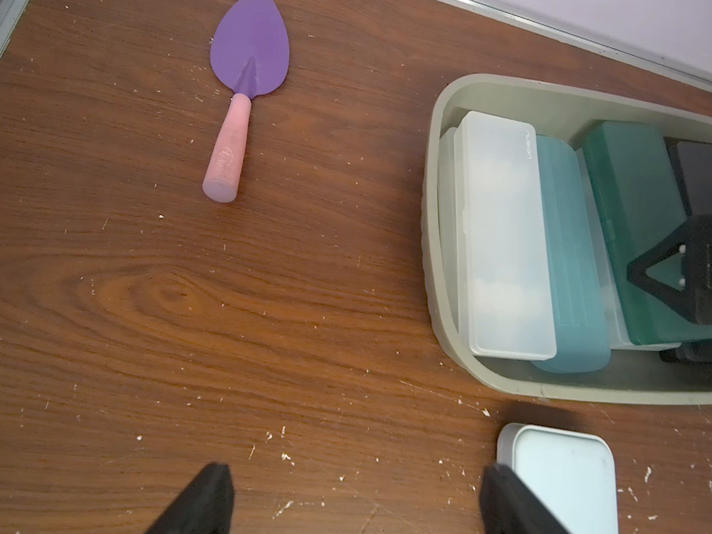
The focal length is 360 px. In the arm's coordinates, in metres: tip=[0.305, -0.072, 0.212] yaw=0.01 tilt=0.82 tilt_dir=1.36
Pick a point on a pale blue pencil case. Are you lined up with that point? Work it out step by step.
Pale blue pencil case: at (562, 487)
Spot straight below the gripper: (298, 413)
Error right in the image ~ 0.198 m
Error up in the image ~ -0.050 m
Image right, in the arm's axes = (cos(yaw), sin(yaw)) = (cos(0.01), sin(0.01)) = (1.000, 0.010)
Image up, in the arm's axes = (-sin(yaw), cos(yaw)) = (-0.010, 1.000)
Move = error right * image right + error up * image up = 0.198 * (1.000, 0.010) + (-0.050) * (-0.010, 1.000) = (0.199, -0.048) m
Target = tip + move = (0.305, -0.072) + (0.199, -0.048) = (0.504, -0.120) m
Length of the move = sqrt(0.199**2 + (-0.048)**2) = 0.205 m
Lined up (within 0.02 m)? 0.205 >= 0.02, so no
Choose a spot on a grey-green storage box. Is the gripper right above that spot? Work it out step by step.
Grey-green storage box: at (430, 251)
Spot straight below the gripper: (298, 413)
Error right in the image ~ 0.089 m
Error up in the image ~ 0.109 m
Image right, in the arm's axes = (cos(yaw), sin(yaw)) = (cos(0.01), sin(0.01)) = (1.000, 0.010)
Image up, in the arm's axes = (-sin(yaw), cos(yaw)) = (-0.010, 1.000)
Move = error right * image right + error up * image up = 0.089 * (1.000, 0.010) + 0.109 * (-0.010, 1.000) = (0.088, 0.110) m
Target = tip + move = (0.305, -0.072) + (0.088, 0.110) = (0.393, 0.038) m
Length of the move = sqrt(0.088**2 + 0.110**2) = 0.141 m
Lined up (within 0.02 m)? 0.141 >= 0.02, so no
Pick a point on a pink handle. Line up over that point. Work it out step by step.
Pink handle: at (228, 153)
Spot straight below the gripper: (298, 413)
Error right in the image ~ -0.068 m
Error up in the image ~ 0.187 m
Image right, in the arm's axes = (cos(yaw), sin(yaw)) = (cos(0.01), sin(0.01)) = (1.000, 0.010)
Image up, in the arm's axes = (-sin(yaw), cos(yaw)) = (-0.010, 1.000)
Move = error right * image right + error up * image up = -0.068 * (1.000, 0.010) + 0.187 * (-0.010, 1.000) = (-0.070, 0.186) m
Target = tip + move = (0.305, -0.072) + (-0.070, 0.186) = (0.235, 0.114) m
Length of the move = sqrt((-0.070)**2 + 0.186**2) = 0.199 m
Already lined up (within 0.02 m)? 0.199 >= 0.02, so no
